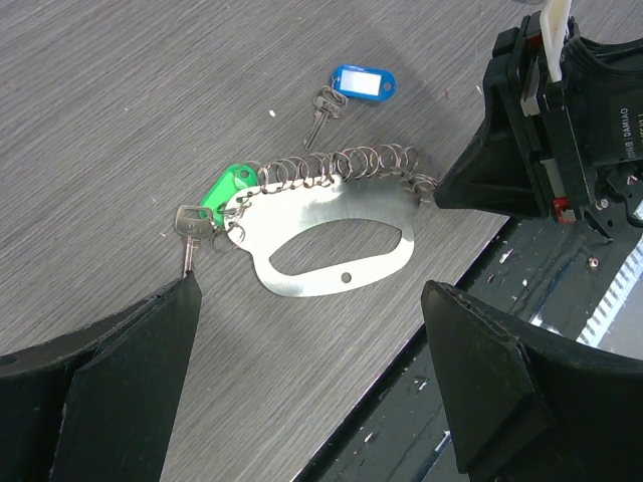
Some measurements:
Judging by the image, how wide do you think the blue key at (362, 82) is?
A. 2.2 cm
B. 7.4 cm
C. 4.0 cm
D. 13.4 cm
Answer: A. 2.2 cm
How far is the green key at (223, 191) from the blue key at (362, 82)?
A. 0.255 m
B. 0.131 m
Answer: B. 0.131 m
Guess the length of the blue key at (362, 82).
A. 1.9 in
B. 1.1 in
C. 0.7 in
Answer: A. 1.9 in
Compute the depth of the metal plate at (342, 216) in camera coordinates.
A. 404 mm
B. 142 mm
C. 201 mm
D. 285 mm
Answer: D. 285 mm
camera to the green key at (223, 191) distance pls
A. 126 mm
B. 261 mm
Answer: B. 261 mm
